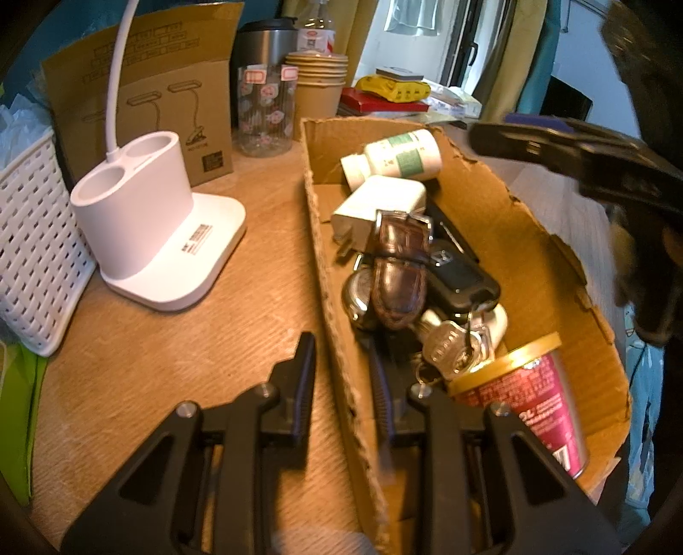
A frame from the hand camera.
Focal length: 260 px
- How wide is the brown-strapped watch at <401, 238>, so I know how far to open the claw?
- About 0.8in.
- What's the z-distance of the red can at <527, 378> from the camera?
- About 2.8in.
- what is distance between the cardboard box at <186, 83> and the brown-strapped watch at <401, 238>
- About 8.2in.
